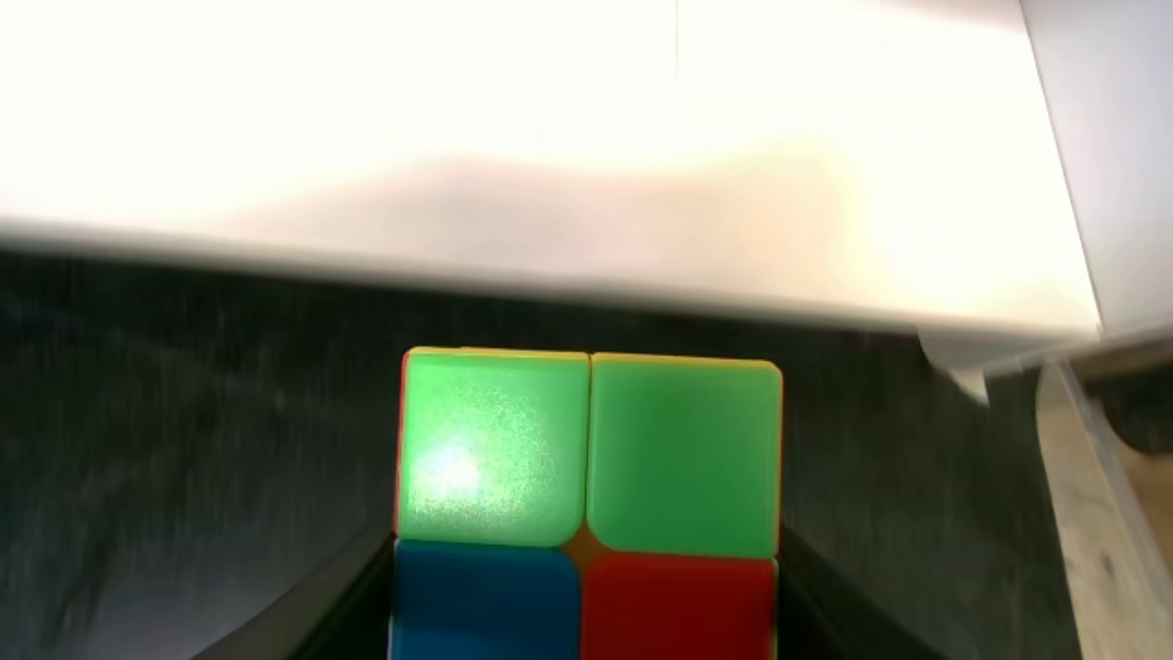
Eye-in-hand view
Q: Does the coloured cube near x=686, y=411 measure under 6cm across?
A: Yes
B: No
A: A
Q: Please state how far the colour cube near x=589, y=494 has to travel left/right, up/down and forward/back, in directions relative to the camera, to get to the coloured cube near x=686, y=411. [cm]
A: 1.4cm right, 1.2cm up, 0.1cm forward.
